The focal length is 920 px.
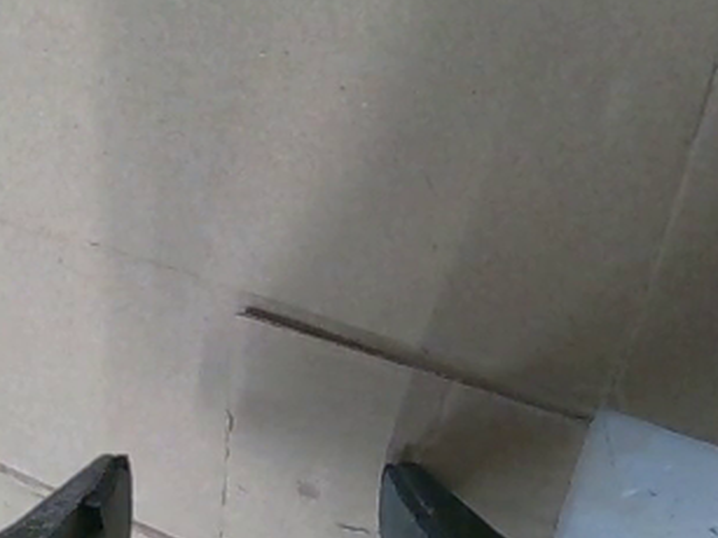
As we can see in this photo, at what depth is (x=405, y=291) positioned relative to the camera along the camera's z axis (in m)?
0.14

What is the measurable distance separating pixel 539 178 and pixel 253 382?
0.06 metres

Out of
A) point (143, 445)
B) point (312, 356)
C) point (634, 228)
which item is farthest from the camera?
point (143, 445)

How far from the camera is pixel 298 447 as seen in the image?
158 mm

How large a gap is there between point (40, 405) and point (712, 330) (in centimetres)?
12.7

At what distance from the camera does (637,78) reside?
0.11 metres

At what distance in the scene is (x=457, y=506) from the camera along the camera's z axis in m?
0.12

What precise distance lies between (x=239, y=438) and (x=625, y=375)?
6.9cm

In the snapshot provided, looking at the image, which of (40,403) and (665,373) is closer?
(665,373)

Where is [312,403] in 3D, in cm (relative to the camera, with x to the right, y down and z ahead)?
(-0.8, 2.3, 15.3)

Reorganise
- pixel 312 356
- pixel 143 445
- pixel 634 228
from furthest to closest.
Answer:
pixel 143 445 → pixel 312 356 → pixel 634 228

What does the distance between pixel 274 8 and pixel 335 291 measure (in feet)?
0.14

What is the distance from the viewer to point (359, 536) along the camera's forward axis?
0.16 metres

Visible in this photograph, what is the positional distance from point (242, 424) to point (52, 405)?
4.6 centimetres

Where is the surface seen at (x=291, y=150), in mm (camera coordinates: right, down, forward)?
(-10, -17, 136)

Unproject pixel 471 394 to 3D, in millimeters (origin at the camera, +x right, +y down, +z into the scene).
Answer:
(17, 19, 140)

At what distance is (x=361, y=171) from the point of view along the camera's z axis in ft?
0.44

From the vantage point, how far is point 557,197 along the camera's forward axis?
0.12 metres

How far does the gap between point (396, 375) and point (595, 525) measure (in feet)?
0.12

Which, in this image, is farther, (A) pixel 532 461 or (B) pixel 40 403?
(B) pixel 40 403

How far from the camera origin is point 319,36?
12.8cm

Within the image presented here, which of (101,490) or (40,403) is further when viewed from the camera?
(40,403)

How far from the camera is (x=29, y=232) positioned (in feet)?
0.54
